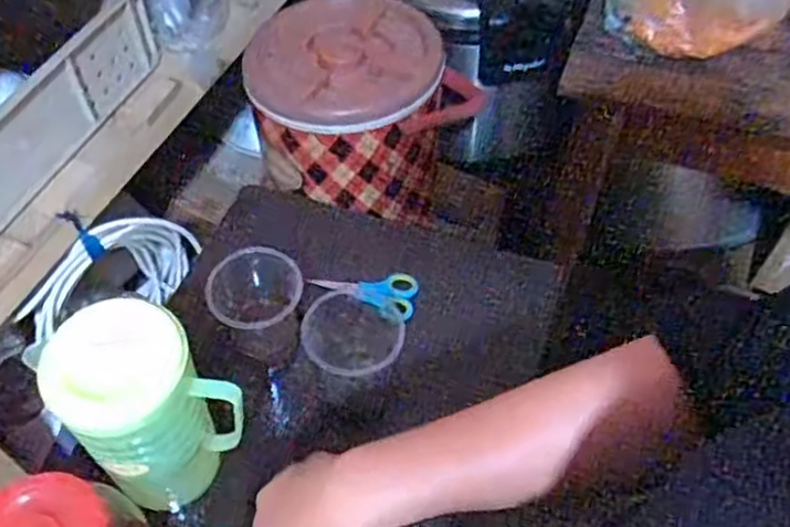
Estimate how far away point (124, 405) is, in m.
0.56
